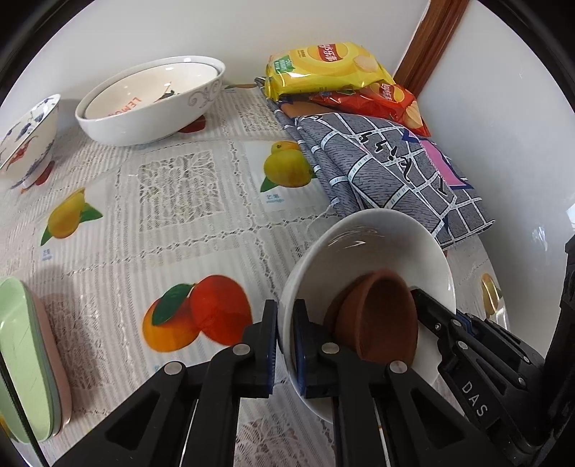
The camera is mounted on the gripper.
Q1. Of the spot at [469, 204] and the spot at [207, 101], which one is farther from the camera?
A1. The spot at [469, 204]

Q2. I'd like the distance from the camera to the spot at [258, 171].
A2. Approx. 211 millimeters

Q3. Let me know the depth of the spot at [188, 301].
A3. Approx. 147 millimeters

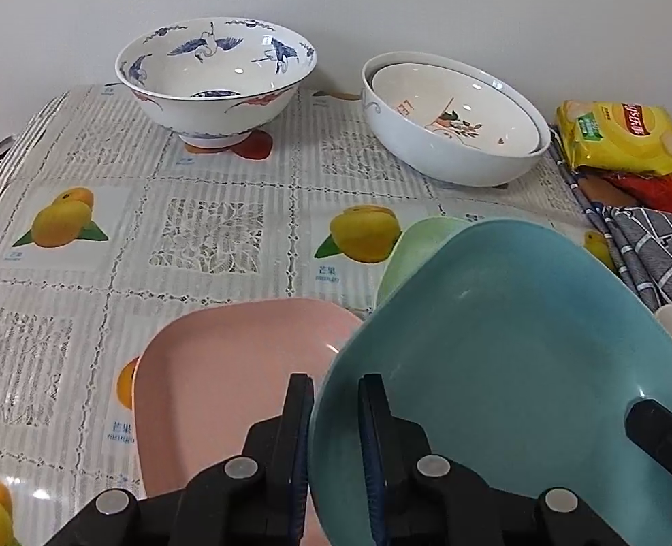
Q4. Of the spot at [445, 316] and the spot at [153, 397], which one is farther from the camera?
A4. The spot at [153, 397]

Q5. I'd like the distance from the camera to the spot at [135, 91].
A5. Approx. 280 millimeters

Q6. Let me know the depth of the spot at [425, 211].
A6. Approx. 348 millimeters

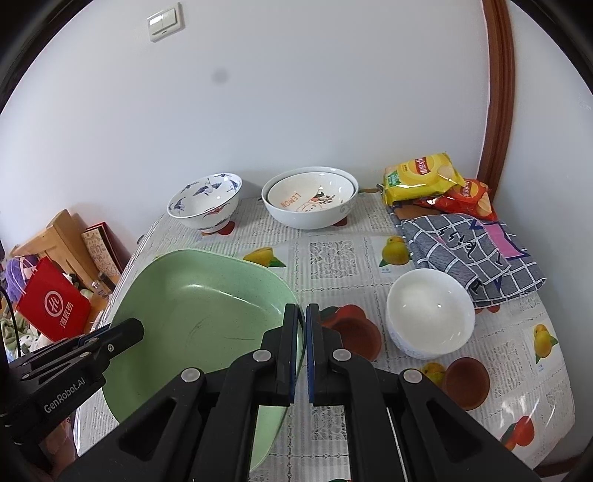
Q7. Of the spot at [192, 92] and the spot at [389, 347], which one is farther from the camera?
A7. The spot at [192, 92]

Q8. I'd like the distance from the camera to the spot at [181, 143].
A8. Approx. 470 millimeters

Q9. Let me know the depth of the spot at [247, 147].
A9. Approx. 493 millimeters

